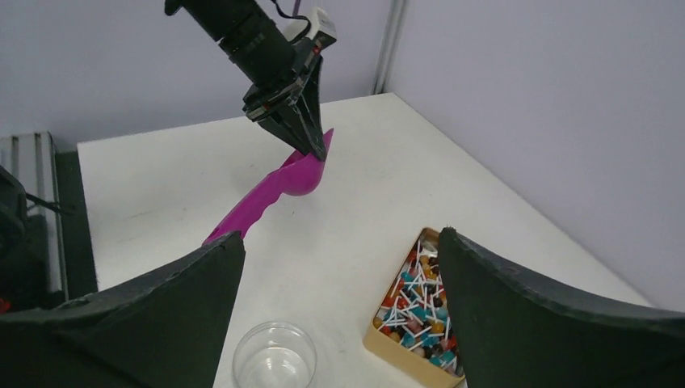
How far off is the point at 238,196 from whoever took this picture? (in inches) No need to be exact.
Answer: 22 in
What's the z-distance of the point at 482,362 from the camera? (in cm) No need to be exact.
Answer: 10 cm
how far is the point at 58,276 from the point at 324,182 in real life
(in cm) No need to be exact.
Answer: 40 cm
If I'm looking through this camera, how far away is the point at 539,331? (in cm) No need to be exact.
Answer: 7 cm
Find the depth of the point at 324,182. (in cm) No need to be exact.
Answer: 63 cm
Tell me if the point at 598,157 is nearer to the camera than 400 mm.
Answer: nope
